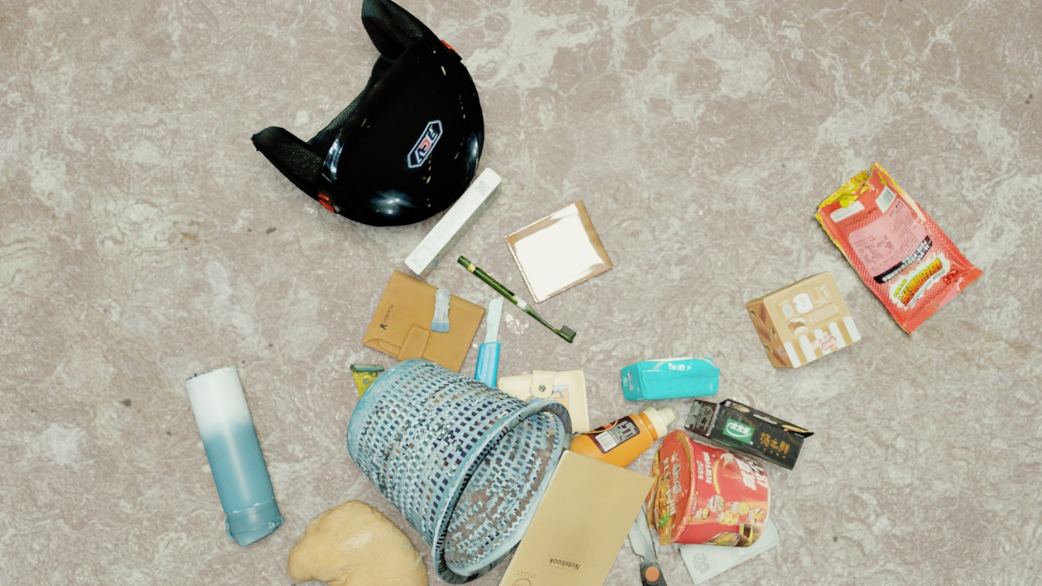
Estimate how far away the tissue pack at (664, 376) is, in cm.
91.5
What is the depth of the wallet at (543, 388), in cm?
96.6
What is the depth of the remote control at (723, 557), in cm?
95.5
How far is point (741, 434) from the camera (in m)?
0.889
